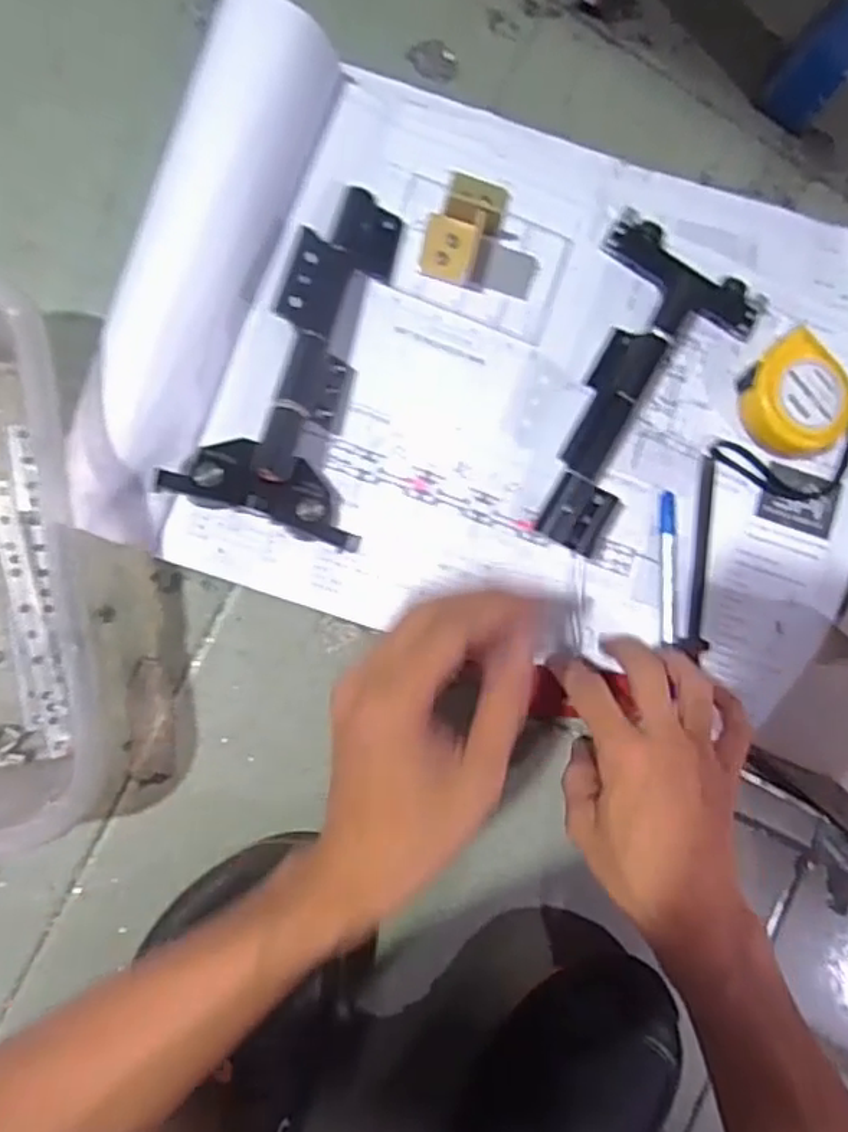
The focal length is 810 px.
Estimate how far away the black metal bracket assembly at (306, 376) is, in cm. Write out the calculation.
Opposite edges: (361, 189), (256, 516)
Physical span ≈ 19.2 cm
Span in the image = √((361 − 256)² + (516 − 189)²) = 343 px
Depth = focal length × physical span ÷ span in the image = 810 × 19.2 ÷ 343 = 45.3 cm
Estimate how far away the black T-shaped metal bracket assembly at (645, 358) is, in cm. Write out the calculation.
Opposite edges: (732, 277), (553, 542)
Physical span ≈ 19.2 cm
Span in the image = √((732 − 553)² + (542 − 277)²) = 320 px
Depth = focal length × physical span ÷ span in the image = 810 × 19.2 ÷ 320 = 48.6 cm
